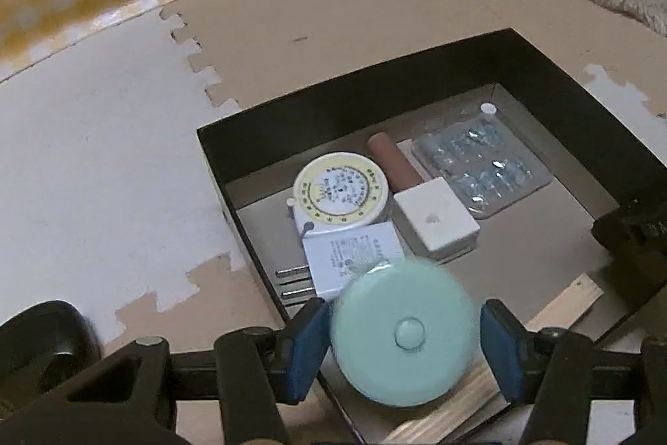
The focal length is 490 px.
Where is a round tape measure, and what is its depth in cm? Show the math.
Location: (342, 189)
Endpoints: (291, 198), (387, 182)
Span in the image = √((387 − 291)² + (198 − 182)²) = 97 px
True span ≈ 5.2 cm
Depth = focal length × true span ÷ span in the image = 490 × 5.2 ÷ 97 = 26.3 cm
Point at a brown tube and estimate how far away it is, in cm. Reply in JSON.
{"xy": [400, 175], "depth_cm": 26.9}
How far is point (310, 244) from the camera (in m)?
0.229
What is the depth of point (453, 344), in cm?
14.0
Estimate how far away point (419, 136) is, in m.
0.300
